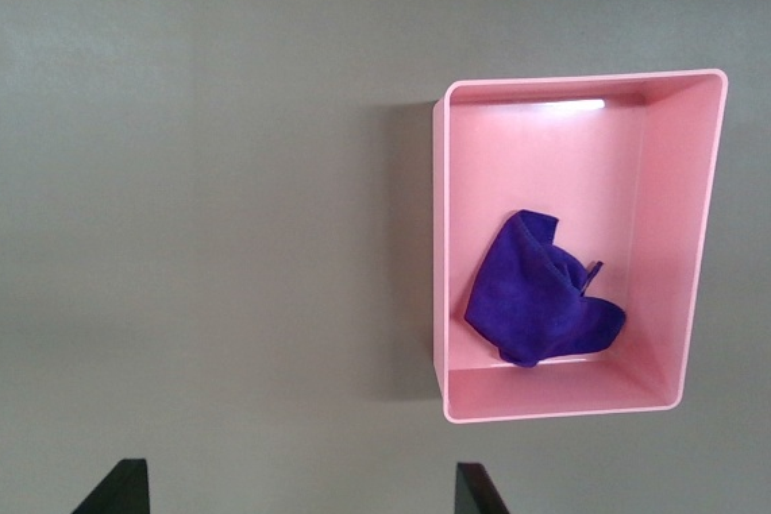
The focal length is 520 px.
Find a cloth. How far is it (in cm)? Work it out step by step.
Location: (536, 296)
Edge pixels: (494, 348), (578, 261)
Span in pixels = √((578 - 494)² + (348 - 261)²) = 121 px
True span ≈ 13.1 cm
Depth = focal length · true span / span in pixels = 520 · 13.1 / 121 = 56.3 cm
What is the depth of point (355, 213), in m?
0.562
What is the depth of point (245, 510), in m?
0.663
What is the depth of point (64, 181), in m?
0.543
